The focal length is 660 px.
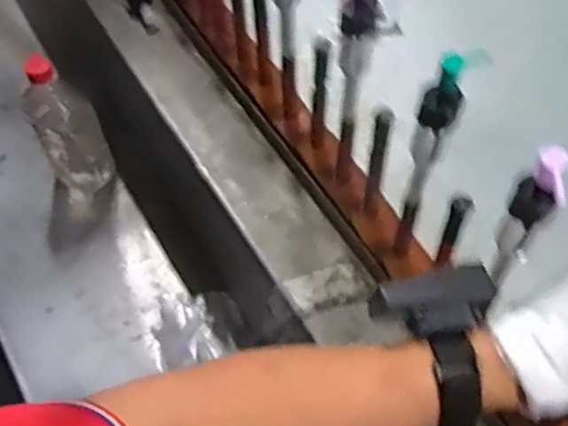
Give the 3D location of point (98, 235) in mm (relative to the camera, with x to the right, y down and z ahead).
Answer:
(-241, 31, 868)

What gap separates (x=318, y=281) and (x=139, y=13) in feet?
1.363

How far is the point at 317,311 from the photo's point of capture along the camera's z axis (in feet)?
2.069

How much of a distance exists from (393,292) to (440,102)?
157 millimetres

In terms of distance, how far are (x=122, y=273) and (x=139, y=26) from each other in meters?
0.302

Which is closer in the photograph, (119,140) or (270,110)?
(270,110)

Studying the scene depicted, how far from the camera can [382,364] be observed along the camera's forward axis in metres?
0.368

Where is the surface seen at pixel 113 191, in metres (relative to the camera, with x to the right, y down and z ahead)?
(-0.228, -0.027, 0.897)

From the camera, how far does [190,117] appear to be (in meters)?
0.778

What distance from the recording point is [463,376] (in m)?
0.357

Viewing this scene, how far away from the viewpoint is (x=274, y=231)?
0.663 meters

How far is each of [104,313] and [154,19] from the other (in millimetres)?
361

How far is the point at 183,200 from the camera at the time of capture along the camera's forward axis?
3.024ft

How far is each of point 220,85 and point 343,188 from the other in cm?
19.4

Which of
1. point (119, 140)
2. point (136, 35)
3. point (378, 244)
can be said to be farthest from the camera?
point (119, 140)

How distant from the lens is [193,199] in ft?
3.005

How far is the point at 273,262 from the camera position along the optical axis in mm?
645

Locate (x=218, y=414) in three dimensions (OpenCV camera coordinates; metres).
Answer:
(-0.035, 0.108, 0.348)

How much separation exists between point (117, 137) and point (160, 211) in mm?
122

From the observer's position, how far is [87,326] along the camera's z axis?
31.23 inches

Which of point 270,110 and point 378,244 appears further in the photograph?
point 270,110

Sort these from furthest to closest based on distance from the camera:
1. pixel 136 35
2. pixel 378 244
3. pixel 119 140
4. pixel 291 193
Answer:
pixel 119 140 → pixel 136 35 → pixel 291 193 → pixel 378 244
